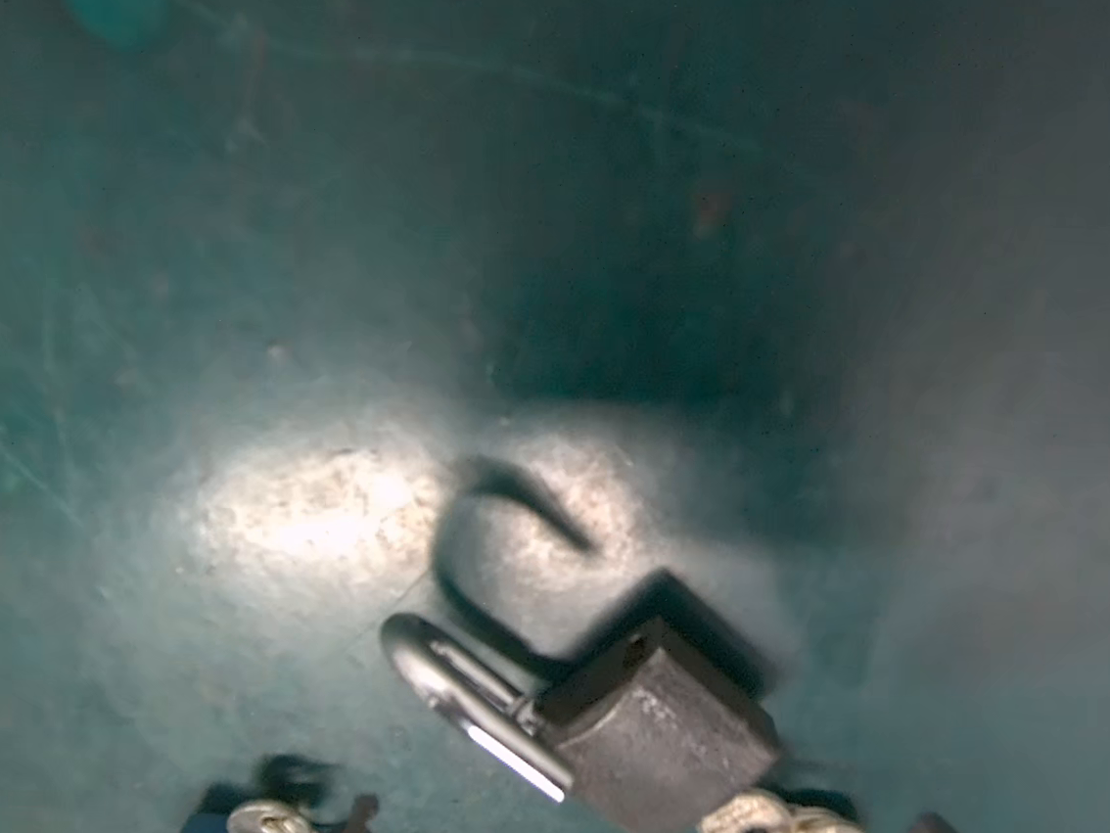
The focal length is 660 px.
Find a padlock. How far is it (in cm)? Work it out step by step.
Location: (649, 738)
Endpoints: (516, 772), (629, 631)
Size in the image = sqrt((629 - 516)^2 + (772 - 631)^2) = 181 px
True size ≈ 2.7 cm
Depth = focal length * true size / size in the image = 660 * 2.7 / 181 = 9.8 cm
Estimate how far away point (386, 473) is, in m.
0.092
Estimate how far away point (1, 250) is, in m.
0.079
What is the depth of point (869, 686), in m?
0.110
